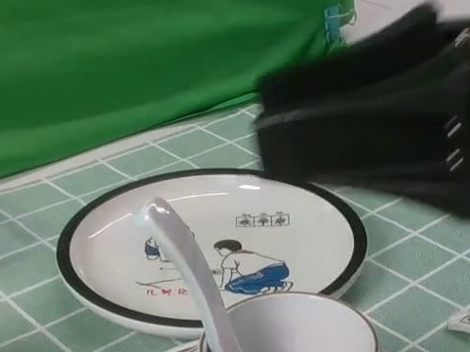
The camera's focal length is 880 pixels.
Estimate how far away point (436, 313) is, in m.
0.533
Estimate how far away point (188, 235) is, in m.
0.342
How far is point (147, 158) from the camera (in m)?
0.693
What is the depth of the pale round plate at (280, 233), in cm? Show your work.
Actual span ~ 19.1 cm
Opposite edges: (69, 287), (348, 206)
Apparent span = sqrt((348 - 69)**2 + (287 - 206)**2) = 291 px
Distance from the camera = focal length * actual span / apparent span = 880 * 19.1 / 291 = 57.8 cm
